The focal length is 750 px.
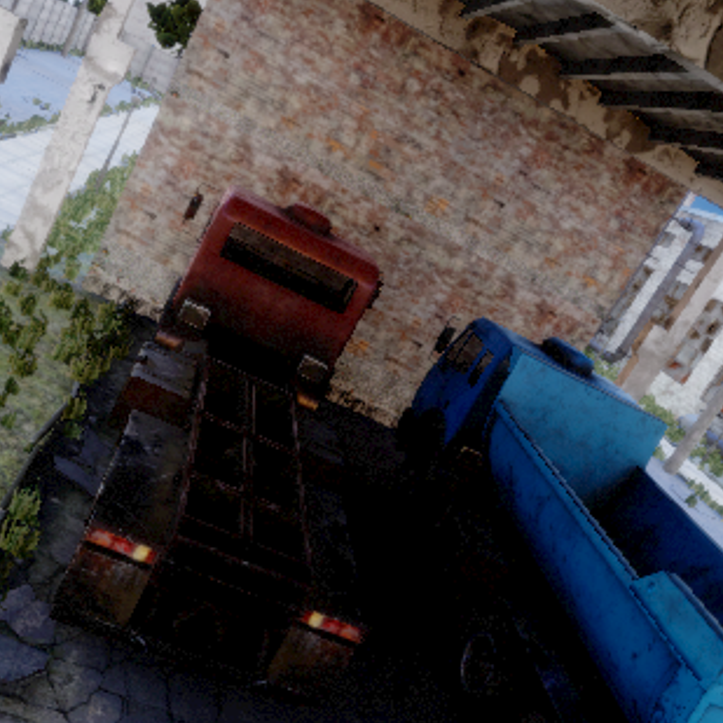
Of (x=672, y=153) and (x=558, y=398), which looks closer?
(x=558, y=398)

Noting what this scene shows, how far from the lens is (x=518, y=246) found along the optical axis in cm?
1633

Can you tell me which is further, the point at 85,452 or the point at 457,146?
the point at 457,146

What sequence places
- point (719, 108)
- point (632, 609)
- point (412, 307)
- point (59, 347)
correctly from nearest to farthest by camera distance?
point (632, 609) → point (719, 108) → point (59, 347) → point (412, 307)

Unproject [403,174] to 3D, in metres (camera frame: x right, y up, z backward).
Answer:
(0.84, 3.92, -15.43)

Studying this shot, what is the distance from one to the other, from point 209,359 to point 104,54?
21.6 ft

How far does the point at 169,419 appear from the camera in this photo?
9742 mm

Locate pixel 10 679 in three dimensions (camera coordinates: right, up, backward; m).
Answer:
(-2.98, -2.67, -6.27)

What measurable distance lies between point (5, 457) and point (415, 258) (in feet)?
31.4

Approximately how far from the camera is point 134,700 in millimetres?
6891

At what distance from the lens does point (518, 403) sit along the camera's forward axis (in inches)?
458

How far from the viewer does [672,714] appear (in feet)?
21.5

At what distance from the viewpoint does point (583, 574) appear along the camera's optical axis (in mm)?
8411

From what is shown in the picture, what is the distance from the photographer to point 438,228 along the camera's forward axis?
15.9 metres

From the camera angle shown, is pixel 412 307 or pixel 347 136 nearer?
pixel 347 136

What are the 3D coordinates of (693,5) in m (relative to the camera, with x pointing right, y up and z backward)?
(3.29, 3.56, -7.54)

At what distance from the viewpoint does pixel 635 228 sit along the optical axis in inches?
651

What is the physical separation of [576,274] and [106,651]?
12.8 meters

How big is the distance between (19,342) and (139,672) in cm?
628

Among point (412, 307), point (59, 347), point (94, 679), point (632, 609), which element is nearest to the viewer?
point (94, 679)

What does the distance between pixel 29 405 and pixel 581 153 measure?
11.8m

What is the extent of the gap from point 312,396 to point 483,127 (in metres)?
6.89

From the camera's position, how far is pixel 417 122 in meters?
15.1
